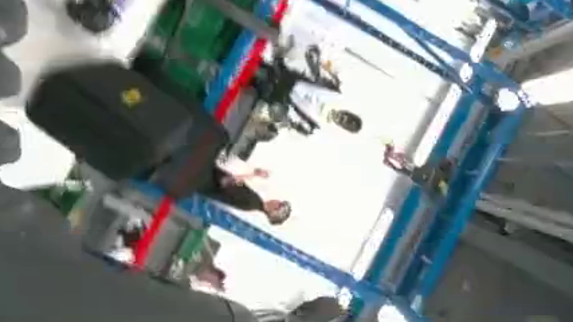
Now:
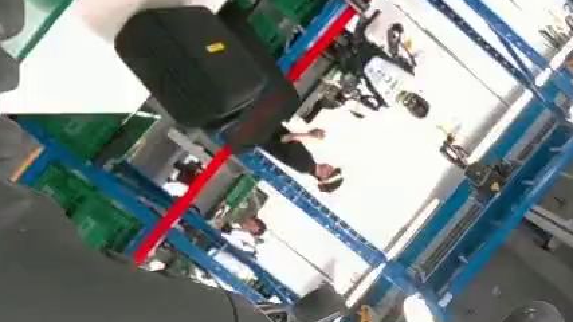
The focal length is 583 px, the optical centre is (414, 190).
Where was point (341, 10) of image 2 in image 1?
[253, 41]
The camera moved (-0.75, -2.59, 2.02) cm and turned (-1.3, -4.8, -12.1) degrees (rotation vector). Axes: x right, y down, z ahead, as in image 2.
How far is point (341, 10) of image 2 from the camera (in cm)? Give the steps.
Same point in image 1: (253, 41)
Lens distortion: small
With the camera's turn undone = (253, 41) rotated by (1.3, 4.8, 12.1) degrees = (339, 4)
Disparity in y = 4 − 10 = -6 px, too small to triangulate
Depth ≈ 218.1 cm
